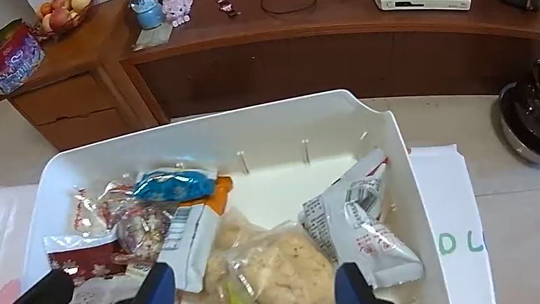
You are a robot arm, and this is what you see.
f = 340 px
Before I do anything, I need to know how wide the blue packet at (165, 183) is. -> 0.030 meters
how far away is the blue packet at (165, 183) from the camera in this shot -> 0.290 meters
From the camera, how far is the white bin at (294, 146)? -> 0.305 meters
